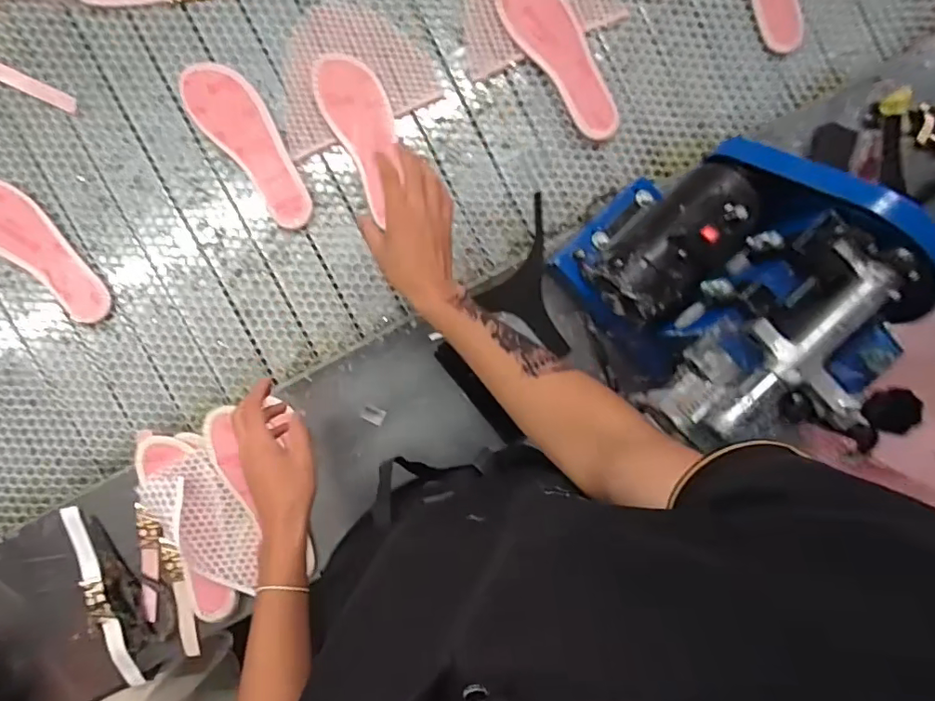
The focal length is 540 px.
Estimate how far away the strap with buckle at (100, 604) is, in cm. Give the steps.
Endpoints: (76, 506), (132, 686)
Actual span ≈ 24.5 cm
Span in pixels = √((132 − 76)² + (686 − 506)²) = 189 px
Distance from the camera = focal length × actual span ÷ span in pixels = 540 × 24.5 ÷ 189 = 70.0 cm
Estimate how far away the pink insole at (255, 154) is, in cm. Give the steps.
Endpoints: (185, 69), (310, 220)
Actual span ≈ 25.0 cm
Span in pixels = √((310 − 185)² + (220 − 69)²) = 196 px
Distance from the camera = focal length × actual span ÷ span in pixels = 540 × 25.0 ÷ 196 = 68.9 cm
